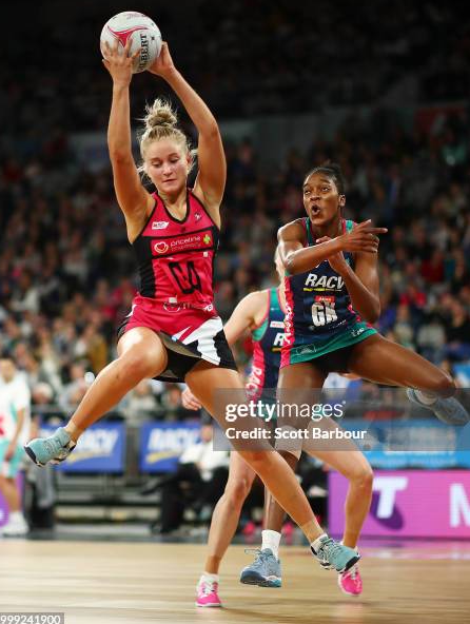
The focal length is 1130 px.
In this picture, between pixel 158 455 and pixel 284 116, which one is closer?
pixel 158 455

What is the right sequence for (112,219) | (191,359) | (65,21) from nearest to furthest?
(191,359) → (112,219) → (65,21)

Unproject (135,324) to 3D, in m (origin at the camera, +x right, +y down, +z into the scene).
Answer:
(-0.51, 0.06, 5.75)

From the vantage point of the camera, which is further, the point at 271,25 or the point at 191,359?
the point at 271,25

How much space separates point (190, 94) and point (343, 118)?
612 inches

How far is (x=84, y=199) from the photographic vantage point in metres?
22.3

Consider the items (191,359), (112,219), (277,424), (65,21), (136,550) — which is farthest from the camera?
(65,21)

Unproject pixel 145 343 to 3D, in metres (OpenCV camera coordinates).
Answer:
(-0.44, 0.15, 5.53)

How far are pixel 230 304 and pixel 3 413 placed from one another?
4.20 meters

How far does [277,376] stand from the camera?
25.5 ft

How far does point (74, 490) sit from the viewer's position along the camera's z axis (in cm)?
1560

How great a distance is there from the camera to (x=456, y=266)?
50.5 feet

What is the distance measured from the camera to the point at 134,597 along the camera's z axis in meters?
6.37

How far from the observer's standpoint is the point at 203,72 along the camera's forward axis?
23984 mm

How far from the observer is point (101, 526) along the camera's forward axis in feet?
49.0

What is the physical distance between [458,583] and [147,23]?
401cm

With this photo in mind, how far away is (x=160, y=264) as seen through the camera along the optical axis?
5777 mm

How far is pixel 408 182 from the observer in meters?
18.3

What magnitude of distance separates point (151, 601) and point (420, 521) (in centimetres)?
664

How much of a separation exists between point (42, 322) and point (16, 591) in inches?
487

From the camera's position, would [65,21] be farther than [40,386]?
Yes

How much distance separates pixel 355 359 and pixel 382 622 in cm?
172

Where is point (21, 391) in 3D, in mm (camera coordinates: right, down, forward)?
(-2595, 968, 13702)
